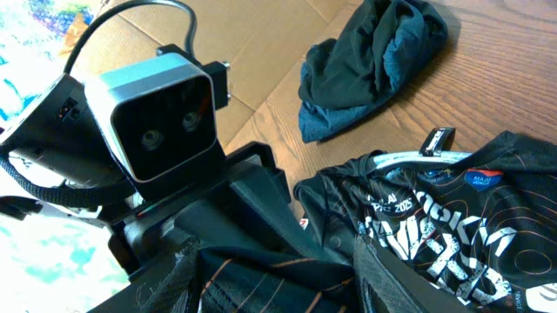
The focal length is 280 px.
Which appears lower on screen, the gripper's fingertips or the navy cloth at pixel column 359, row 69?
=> the gripper's fingertips
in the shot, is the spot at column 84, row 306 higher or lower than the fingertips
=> lower
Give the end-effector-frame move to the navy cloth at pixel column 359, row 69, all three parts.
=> right: 13.7 centimeters / up: 0.6 centimeters / forward: 42.2 centimeters
